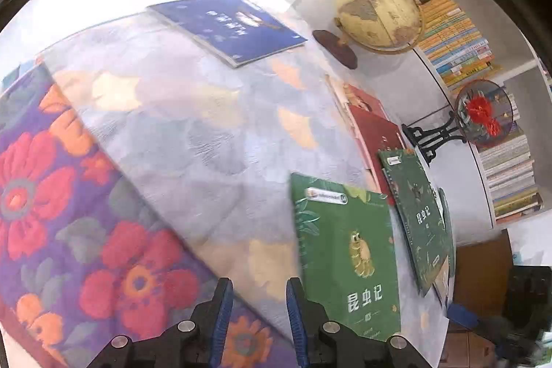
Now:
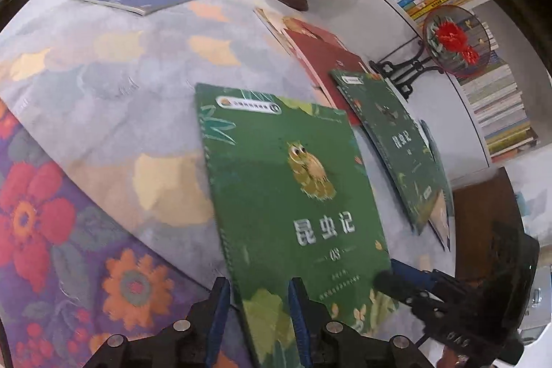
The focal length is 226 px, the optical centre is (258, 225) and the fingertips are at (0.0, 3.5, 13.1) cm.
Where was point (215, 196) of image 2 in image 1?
[305, 277]
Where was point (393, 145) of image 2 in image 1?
[416, 221]
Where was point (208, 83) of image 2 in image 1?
[300, 172]
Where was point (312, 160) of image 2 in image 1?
[363, 245]
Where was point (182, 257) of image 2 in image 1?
[280, 321]
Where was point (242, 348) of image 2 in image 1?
out of view
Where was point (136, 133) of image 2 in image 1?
[248, 216]
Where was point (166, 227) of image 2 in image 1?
[271, 299]
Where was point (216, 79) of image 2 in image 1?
[302, 165]
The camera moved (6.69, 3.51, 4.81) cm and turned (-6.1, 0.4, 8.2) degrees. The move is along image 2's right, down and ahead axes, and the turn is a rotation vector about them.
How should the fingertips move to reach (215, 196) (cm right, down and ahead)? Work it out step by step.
Same point in image 1: (305, 277)
Lens distortion: small
With the camera's turn undone = (305, 277) rotated by (6.1, -0.4, -8.2) degrees = (308, 245)
Disparity in x = 308 - 215 = 93 px
Pixels from centre = 308 - 258 = 50 px
Depth = (focal length * move right - pixels from centre * move ahead) / disparity = (226 * 6.69 - 50 * 4.81) / 93 = (1511.94 - 240.5) / 93 = 1271.44 / 93 = 13.7 cm
Right of the camera = (x - centre x) * depth / focal length = (215 - 258) * 13.7 / 226 = -2.6 cm
Down from the camera = (y - centre y) * depth / focal length = (196 - 225) * 13.7 / 226 = -1.8 cm
From the fingertips = (right, down, depth) - fingertips = (-2.6, -1.8, 13.7) - (0.0, 3.5, 13.1) = (-2.6, -5.3, 0.6) cm
Between the fingers? no
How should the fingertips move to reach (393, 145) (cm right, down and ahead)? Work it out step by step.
Same point in image 1: (416, 221)
Lens distortion: too large to triangulate
Depth by eye ≈ 25.3 cm
Right of the camera ≈ 18.5 cm
Down from the camera ≈ -11.0 cm
From the fingertips = (right, down, depth) - fingertips = (18.5, -11.0, 25.3) - (0.0, 3.5, 13.1) = (18.5, -14.5, 12.2) cm
Between the fingers? no
